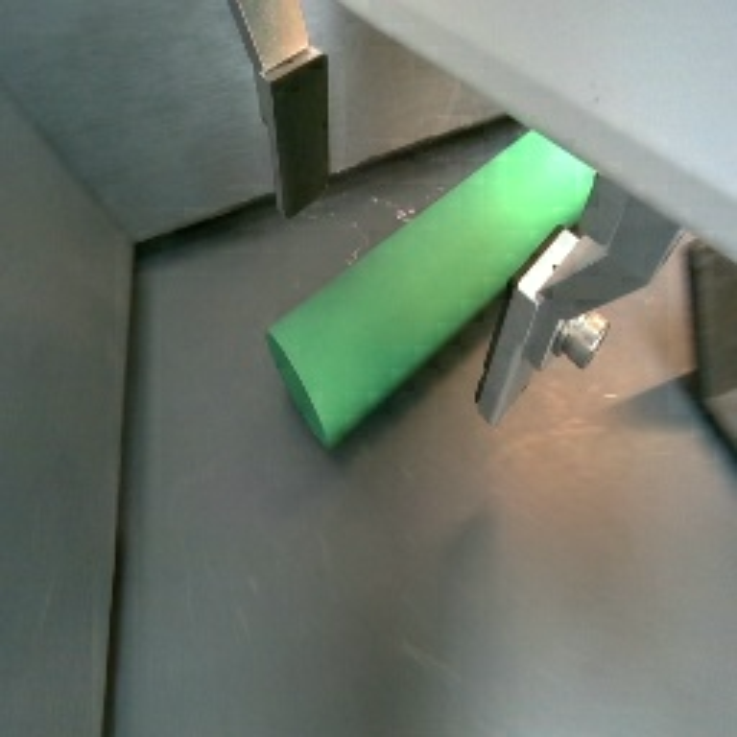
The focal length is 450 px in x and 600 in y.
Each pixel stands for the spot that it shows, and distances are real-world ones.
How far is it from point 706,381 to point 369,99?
0.586 feet

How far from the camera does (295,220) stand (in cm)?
23.7

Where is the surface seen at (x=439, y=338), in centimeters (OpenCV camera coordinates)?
(3.0, -1.0, 17.0)

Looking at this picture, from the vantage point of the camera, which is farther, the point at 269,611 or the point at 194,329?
the point at 194,329

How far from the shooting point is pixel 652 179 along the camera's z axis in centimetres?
6.0

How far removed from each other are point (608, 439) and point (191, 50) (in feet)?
0.759

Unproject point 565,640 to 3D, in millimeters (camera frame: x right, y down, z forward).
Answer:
(60, 59, 130)

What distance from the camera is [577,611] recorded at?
0.438 feet

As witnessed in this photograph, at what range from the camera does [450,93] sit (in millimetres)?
240

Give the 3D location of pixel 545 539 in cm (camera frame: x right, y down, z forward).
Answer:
(6.0, 4.1, 14.5)

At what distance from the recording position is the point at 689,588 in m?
0.133

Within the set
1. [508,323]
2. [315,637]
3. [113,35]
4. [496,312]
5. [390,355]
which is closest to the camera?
[508,323]

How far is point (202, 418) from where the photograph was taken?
18.1 cm

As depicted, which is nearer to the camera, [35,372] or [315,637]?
[315,637]

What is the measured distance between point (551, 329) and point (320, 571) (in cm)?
9.0

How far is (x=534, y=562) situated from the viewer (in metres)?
0.142

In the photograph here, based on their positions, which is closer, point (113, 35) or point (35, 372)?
point (35, 372)

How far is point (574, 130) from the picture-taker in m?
0.065

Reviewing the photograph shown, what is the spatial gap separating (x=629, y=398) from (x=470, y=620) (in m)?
0.088

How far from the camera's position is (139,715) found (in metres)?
0.132

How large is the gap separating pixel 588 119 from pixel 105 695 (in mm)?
161

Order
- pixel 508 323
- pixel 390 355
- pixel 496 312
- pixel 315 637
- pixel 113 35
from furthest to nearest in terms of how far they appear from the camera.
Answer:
pixel 113 35, pixel 496 312, pixel 390 355, pixel 315 637, pixel 508 323
